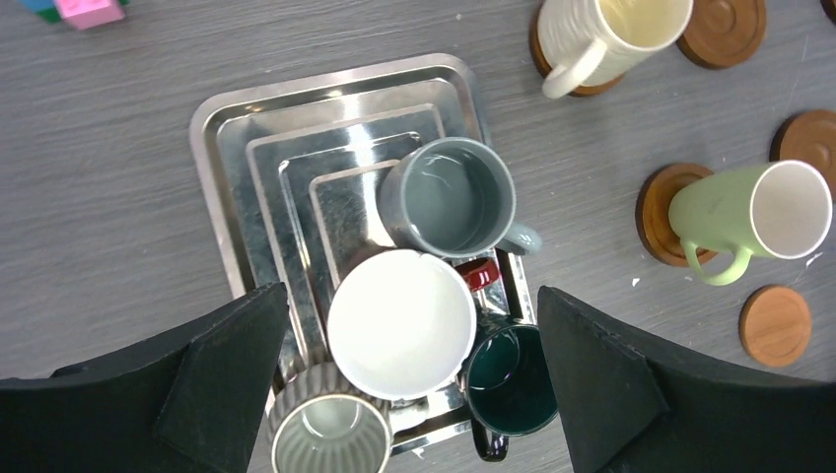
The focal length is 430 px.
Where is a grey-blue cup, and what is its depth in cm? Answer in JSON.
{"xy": [448, 194], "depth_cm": 40.5}
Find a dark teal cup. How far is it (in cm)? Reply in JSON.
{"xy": [506, 381], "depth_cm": 40.7}
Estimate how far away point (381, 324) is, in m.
0.317
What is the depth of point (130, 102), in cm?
35.5
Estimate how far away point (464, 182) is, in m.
0.407
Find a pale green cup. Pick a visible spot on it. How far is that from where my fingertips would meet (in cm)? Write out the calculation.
Where the fingertips would meet: at (410, 290), depth ≈ 14.9 cm
Pale green cup: at (779, 187), depth ≈ 36.3 cm
Forward = object depth - fingertip depth = 36.3 - 14.9 = 21.4 cm
Right of the fingertips ≈ 31.5 cm
Down from the fingertips ≈ -6.2 cm
Distance = √(forward² + right² + down²) = √(21.4² + 31.5² + (-6.2)²) = 38.6 cm
